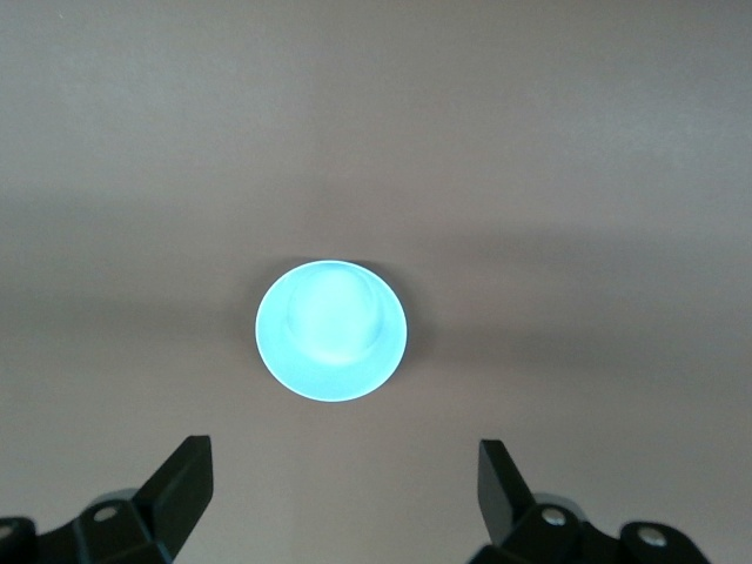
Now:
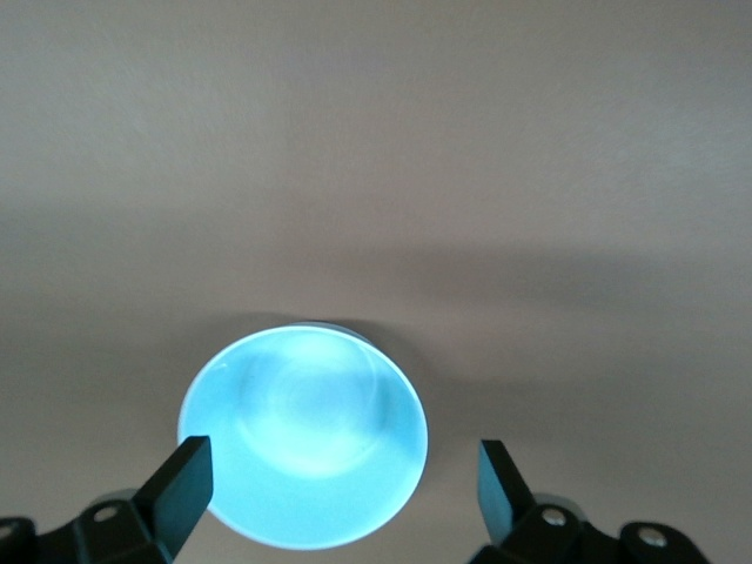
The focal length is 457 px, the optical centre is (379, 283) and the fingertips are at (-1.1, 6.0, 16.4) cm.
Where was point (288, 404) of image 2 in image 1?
[317, 316]
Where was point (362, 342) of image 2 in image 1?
[369, 275]
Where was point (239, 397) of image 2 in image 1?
[286, 312]
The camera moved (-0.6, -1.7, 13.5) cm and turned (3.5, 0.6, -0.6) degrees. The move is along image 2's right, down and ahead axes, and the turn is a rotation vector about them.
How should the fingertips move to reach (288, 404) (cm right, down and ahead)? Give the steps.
Match in image 1: (317, 316)
Lens distortion: small
With the camera's turn undone = (317, 316) rotated by (-3.5, -0.6, 0.6) degrees = (311, 344)
Shift in y = 344 - 404 = -60 px
Pixels from centre = 344 - 283 = 61 px
Depth = (focal length * move down - pixels from centre * move ahead) / shift = (457 * (-1.7) - 61 * 13.5) / (-60) = (-776.9 - 823.5) / (-60) = -1600.4 / (-60) = 26.7 cm
Right of the camera = (x - centre x) * depth / focal length = (288 - 379) * 26.7 / 457 = -5.3 cm
Down from the camera = (y - centre y) * depth / focal length = (404 - 283) * 26.7 / 457 = 7.1 cm
Offset = (right, down, depth) - fingertips = (-5.3, 7.1, 26.7) - (-1.1, 6.0, 16.4) = (-4.2, 1.1, 10.3) cm
Is that point where the fingertips would close? no
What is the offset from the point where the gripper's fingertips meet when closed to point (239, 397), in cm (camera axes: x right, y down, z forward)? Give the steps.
Match in image 1: (286, 312)
Lens distortion: small
With the camera's turn undone = (286, 312) rotated by (-3.5, -0.6, 0.6) degrees = (280, 339)
Shift in y = 339 - 397 = -58 px
Pixels from centre = 339 - 283 = 56 px
Depth = (focal length * move down - pixels from centre * move ahead) / shift = (457 * (-1.7) - 56 * 13.5) / (-58) = (-776.9 - 756) / (-58) = -1532.9 / (-58) = 26.4 cm
Right of the camera = (x - centre x) * depth / focal length = (239 - 379) * 26.4 / 457 = -8.1 cm
Down from the camera = (y - centre y) * depth / focal length = (397 - 283) * 26.4 / 457 = 6.6 cm
Offset = (right, down, depth) - fingertips = (-8.1, 6.6, 26.4) - (-1.1, 6.0, 16.4) = (-7.0, 0.6, 10.0) cm
Is that point where the fingertips would close? no
